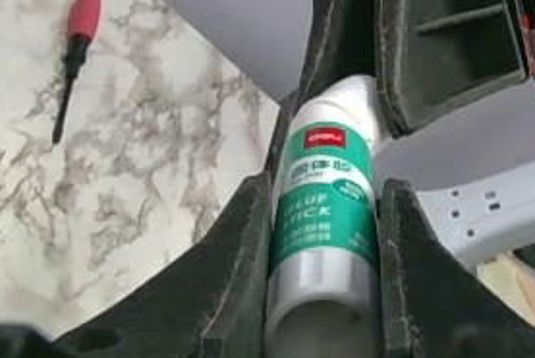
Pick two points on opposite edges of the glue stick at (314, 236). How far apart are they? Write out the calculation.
Physical span ≈ 1.6 cm
Edges: (273, 235), (376, 238)
Span in the image = √((376 − 273)² + (238 − 235)²) = 103 px
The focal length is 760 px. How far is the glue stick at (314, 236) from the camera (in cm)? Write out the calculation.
Depth = focal length × physical span ÷ span in the image = 760 × 1.6 ÷ 103 = 11.8 cm
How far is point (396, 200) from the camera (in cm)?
13.2
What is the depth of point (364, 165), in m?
0.153
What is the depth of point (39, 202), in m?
0.515
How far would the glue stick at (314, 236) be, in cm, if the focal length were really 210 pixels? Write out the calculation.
Depth = focal length × physical span ÷ span in the image = 210 × 1.6 ÷ 103 = 3.3 cm
